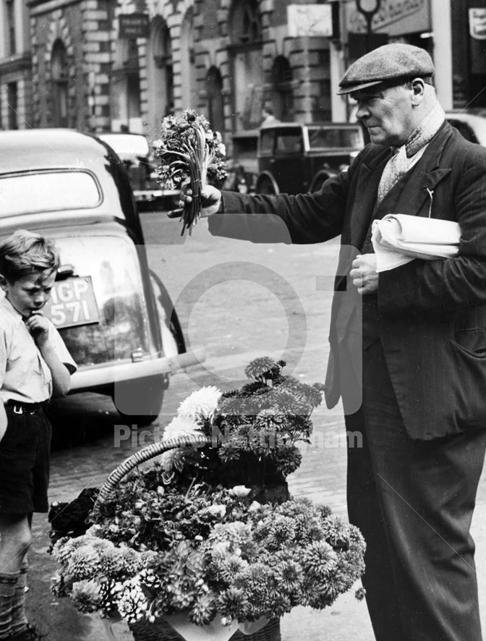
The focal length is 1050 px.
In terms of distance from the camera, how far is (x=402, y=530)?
311cm

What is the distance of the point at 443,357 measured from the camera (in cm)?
304

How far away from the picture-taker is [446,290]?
2934 mm

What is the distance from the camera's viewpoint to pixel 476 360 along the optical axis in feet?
9.97

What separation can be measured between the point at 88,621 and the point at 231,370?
4261 millimetres

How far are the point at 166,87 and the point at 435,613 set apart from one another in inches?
1366

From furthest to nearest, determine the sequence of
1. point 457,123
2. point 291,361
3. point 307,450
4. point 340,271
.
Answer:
point 457,123 → point 291,361 → point 307,450 → point 340,271

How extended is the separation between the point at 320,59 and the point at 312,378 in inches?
901

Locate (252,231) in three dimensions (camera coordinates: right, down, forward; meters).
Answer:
(0.03, -0.31, 3.66)

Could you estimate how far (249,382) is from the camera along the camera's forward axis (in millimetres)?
3408

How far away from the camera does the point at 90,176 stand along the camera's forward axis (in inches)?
285

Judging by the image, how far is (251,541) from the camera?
2.99 metres

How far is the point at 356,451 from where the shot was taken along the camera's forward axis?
3.39m

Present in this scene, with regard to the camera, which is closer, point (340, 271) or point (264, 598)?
point (264, 598)

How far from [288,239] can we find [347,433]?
694mm

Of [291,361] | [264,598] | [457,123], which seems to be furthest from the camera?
[457,123]

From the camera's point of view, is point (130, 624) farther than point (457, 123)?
No

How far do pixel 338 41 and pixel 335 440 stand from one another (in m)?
23.5

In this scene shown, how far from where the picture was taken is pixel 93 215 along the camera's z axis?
7009 mm

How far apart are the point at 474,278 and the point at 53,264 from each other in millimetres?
1468

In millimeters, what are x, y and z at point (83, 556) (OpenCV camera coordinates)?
(-456, 676, 2991)

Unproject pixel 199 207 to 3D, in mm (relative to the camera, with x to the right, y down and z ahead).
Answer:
(-143, -368, 3434)

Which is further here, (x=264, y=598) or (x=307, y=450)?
(x=307, y=450)
